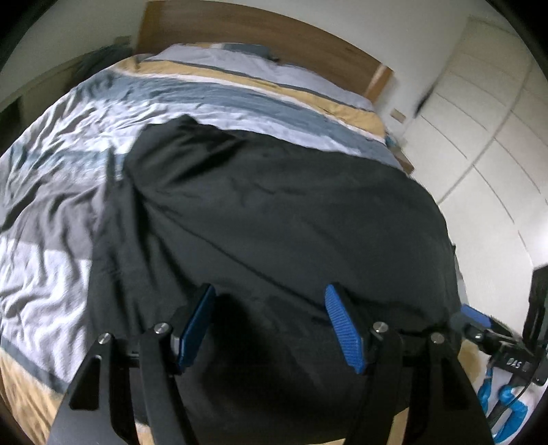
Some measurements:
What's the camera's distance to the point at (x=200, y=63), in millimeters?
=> 817 mm.
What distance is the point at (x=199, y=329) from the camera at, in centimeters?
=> 8.1 cm.
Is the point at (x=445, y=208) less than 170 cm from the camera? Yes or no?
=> Yes.
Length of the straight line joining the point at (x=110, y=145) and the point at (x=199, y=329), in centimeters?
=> 51.4 cm.
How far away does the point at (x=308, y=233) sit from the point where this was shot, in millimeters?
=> 139 mm.
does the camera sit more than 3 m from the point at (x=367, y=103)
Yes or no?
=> No.
